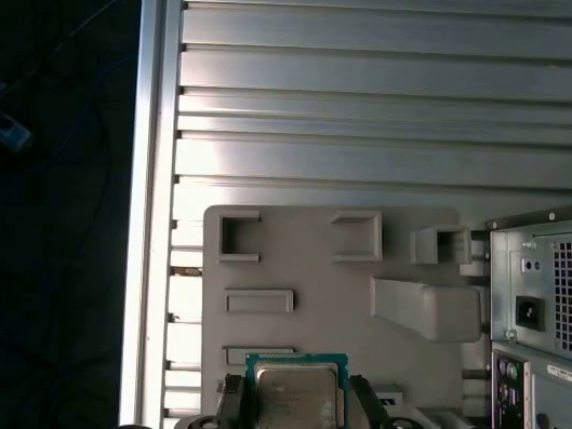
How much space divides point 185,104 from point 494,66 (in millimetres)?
281

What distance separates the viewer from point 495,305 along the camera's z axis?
1.199ft

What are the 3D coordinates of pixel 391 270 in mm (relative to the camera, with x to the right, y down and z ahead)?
(89, 48, 364)

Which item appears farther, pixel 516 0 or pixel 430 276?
pixel 516 0

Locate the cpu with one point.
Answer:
[296,406]

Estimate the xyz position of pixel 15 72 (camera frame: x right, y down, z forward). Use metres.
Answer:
(-0.783, -0.411, 1.207)

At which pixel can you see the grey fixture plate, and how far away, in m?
[332, 289], 0.359 m

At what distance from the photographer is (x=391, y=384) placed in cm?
35.4

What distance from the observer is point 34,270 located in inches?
44.79

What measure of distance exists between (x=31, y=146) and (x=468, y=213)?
47.49 inches

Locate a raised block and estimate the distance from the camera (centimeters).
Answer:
[426,307], 22.6 centimeters

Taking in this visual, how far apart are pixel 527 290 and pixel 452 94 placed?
0.590 feet

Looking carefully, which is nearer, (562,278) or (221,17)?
(562,278)

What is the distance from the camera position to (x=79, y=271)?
45.20 inches

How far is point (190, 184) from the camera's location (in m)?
0.371

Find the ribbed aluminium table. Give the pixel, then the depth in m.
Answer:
(353,93), 0.388 m

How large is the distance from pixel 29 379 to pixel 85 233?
42.5cm

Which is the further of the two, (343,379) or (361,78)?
(361,78)

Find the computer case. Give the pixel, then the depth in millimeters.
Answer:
(558, 322), 305 millimeters

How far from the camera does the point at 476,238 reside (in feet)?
1.243

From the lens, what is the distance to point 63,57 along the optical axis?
122.2cm

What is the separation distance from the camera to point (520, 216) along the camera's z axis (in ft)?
1.075
